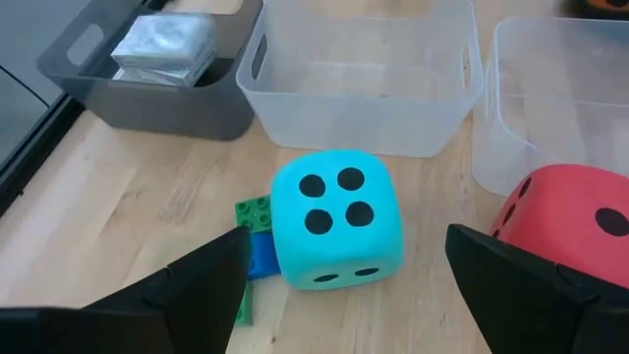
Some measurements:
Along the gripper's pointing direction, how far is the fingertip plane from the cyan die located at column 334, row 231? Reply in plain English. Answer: Only counting the approach direction, the cyan die located at column 334, row 231 is forward of the fingertip plane by 0.074 metres.
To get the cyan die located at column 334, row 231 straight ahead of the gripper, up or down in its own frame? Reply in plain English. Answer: For pointing at the cyan die located at column 334, row 231, the required vertical shift in the gripper frame is down.
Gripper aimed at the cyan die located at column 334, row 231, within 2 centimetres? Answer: No
